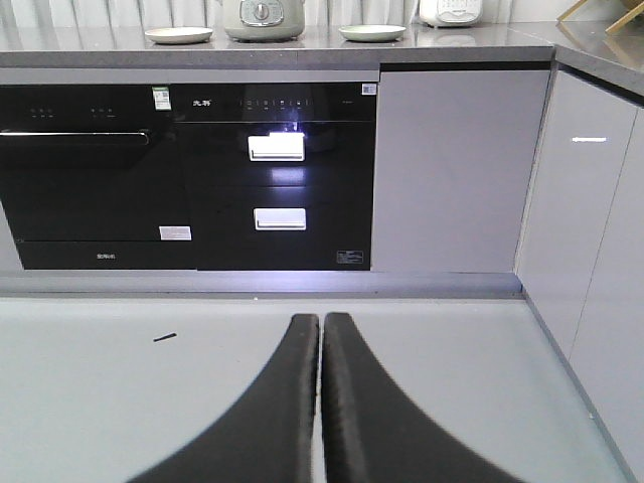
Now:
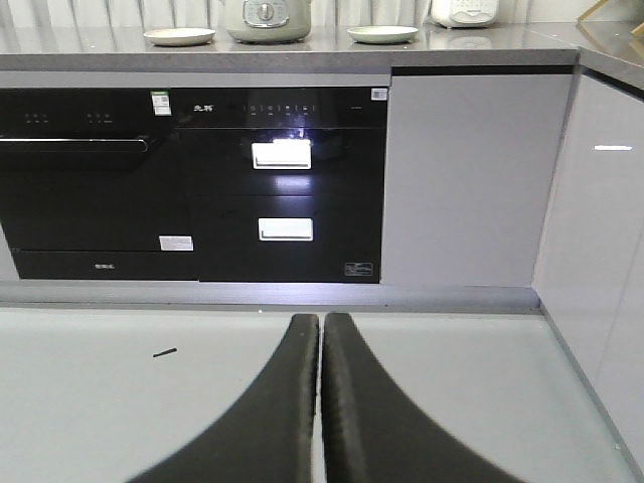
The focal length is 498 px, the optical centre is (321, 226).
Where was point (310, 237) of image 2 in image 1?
[303, 227]
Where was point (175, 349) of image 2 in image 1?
[175, 334]
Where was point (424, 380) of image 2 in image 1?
[412, 360]
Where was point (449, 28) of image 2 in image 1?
[435, 28]
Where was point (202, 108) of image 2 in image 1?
[201, 102]
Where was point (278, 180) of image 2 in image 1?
[273, 172]
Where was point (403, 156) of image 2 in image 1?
[391, 148]
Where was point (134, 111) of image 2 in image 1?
[135, 105]
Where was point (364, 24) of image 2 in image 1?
[355, 23]
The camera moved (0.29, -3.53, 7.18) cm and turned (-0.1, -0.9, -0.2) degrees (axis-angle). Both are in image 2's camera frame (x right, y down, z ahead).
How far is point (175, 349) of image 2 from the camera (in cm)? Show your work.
In image 1: (175, 334)
Lens distortion: small
With the camera's turn undone = (175, 334) rotated by (0.1, 0.9, 0.2) degrees = (183, 332)
Parallax in y = 332 - 349 = -17 px
Pixels from centre = 332 - 226 = 106 px
Depth = (focal length * move down - pixels from centre * move ahead) / parallax = (498 * (-3.53) - 106 * 7.18) / (-17) = (-1757.94 - 761.08) / (-17) = -2519.02 / (-17) = 148.2 cm
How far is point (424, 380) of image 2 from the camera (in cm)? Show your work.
In image 1: (412, 360)
Lens distortion: small
With the camera's turn undone = (412, 360) rotated by (0.1, 0.9, 0.2) degrees = (420, 360)
Parallax in y = 360 - 380 = -20 px
Pixels from centre = 360 - 226 = 134 px
Depth = (focal length * move down - pixels from centre * move ahead) / parallax = (498 * (-3.53) - 134 * 7.18) / (-20) = (-1757.94 - 962.12) / (-20) = -2720.06 / (-20) = 136.0 cm
